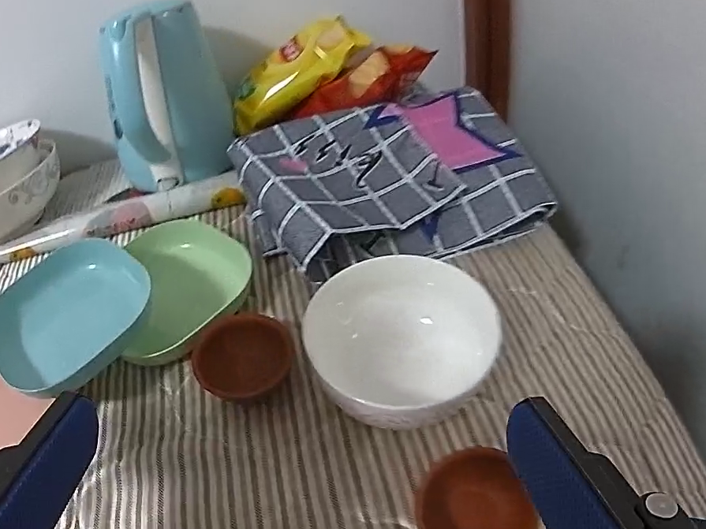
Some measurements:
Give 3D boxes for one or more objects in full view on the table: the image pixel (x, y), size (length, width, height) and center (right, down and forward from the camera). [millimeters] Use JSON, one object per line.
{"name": "large white bowl", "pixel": [400, 341], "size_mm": [124, 121, 60], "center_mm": [36, 59, 319]}
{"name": "small brown bowl", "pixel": [242, 357], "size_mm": [68, 67, 29], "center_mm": [-76, 73, 337]}

